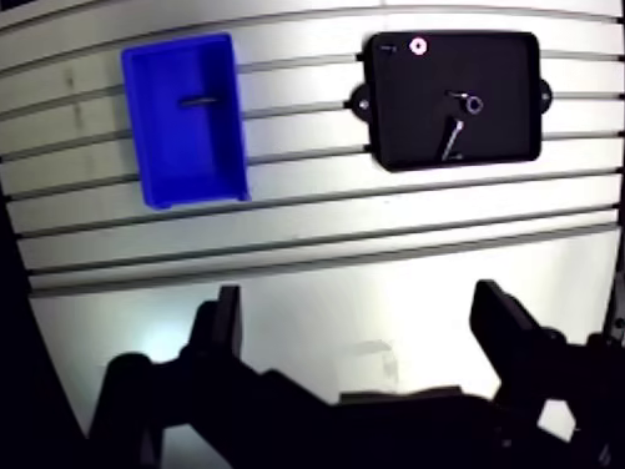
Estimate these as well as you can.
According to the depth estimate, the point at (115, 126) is 480 millimetres from the camera.
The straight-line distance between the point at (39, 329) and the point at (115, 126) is 314 millimetres.
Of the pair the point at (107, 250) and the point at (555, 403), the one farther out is the point at (555, 403).
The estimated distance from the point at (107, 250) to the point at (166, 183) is 119 millimetres.
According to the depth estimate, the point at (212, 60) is 462 millimetres from the camera.
